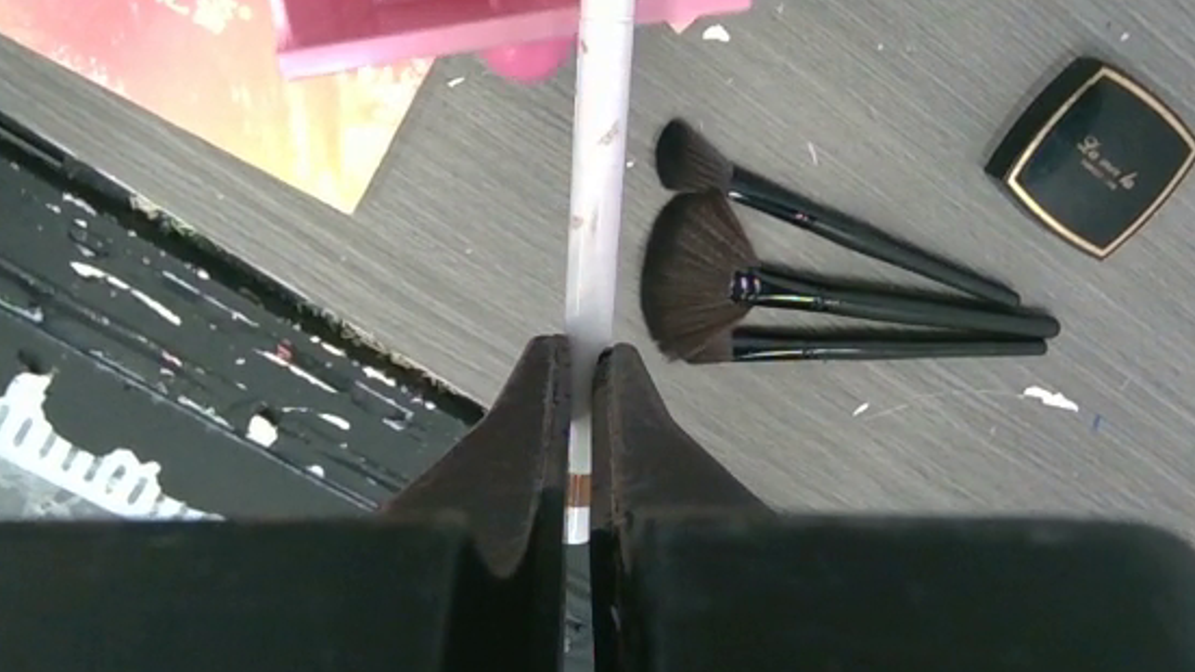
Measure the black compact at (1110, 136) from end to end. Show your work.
True span ≈ 6.7 cm
Endpoints: (1037, 220), (1150, 91)
Span in the image = √((1150 − 1037)² + (220 − 91)²) = 171 px
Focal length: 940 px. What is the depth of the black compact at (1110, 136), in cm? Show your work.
Distance = focal length × true span / span in the image = 940 × 6.7 / 171 = 36.8 cm
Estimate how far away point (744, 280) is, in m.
0.403
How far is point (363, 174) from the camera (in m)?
0.381
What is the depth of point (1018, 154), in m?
0.386
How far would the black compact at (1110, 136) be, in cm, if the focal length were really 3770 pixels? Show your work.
Distance = focal length × true span / span in the image = 3770 × 6.7 / 171 = 147.7 cm
